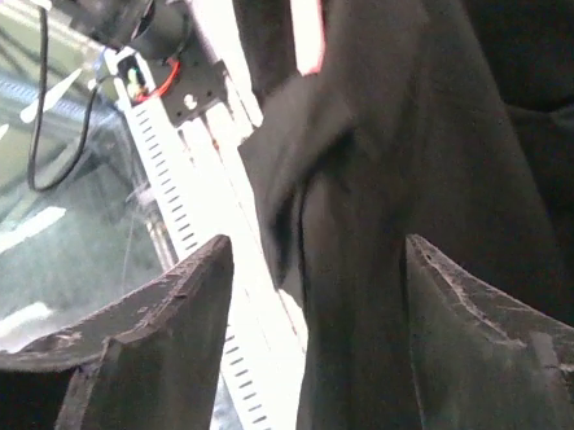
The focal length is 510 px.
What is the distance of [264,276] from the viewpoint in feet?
1.602

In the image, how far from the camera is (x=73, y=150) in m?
0.602

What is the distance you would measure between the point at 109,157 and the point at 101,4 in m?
0.191

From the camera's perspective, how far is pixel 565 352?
2.60 inches

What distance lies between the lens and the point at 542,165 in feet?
1.120

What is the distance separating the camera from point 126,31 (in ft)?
1.494

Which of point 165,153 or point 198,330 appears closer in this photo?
point 198,330

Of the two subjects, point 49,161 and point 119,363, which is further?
point 49,161

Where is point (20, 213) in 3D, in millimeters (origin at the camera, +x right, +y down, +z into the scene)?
(-320, -3, 628)

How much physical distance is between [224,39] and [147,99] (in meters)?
0.109

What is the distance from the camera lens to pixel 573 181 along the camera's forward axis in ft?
1.115

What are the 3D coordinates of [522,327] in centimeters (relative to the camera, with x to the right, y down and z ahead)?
(3.8, 1.8, 8.1)

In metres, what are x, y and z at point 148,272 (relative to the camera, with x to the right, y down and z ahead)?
(-0.143, 0.059, 0.541)

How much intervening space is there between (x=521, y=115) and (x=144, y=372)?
0.334m

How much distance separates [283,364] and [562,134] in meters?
0.305

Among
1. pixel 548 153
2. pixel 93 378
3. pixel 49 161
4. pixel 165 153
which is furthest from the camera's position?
pixel 49 161

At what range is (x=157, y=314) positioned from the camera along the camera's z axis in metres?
0.091

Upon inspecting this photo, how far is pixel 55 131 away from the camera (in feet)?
2.026

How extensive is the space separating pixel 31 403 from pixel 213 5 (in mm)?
556

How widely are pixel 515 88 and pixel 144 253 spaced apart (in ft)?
1.287

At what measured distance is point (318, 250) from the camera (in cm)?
12.2

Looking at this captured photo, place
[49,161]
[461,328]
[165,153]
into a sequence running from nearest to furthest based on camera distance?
[461,328] < [165,153] < [49,161]

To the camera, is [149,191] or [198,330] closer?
[198,330]
